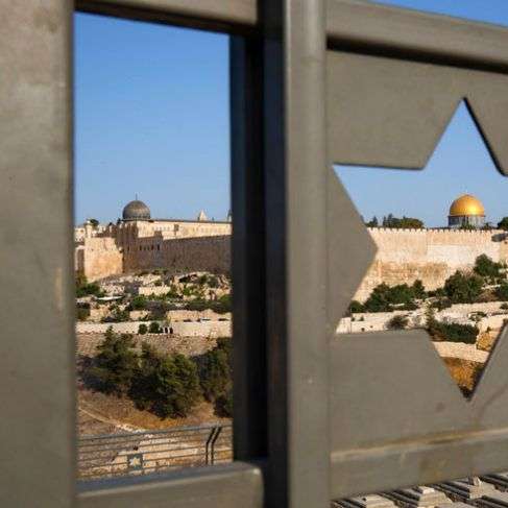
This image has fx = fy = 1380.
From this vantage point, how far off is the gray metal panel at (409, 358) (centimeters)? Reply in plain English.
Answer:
114.6cm from the camera.
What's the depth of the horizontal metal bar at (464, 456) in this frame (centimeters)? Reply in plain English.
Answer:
About 114.5cm from the camera.
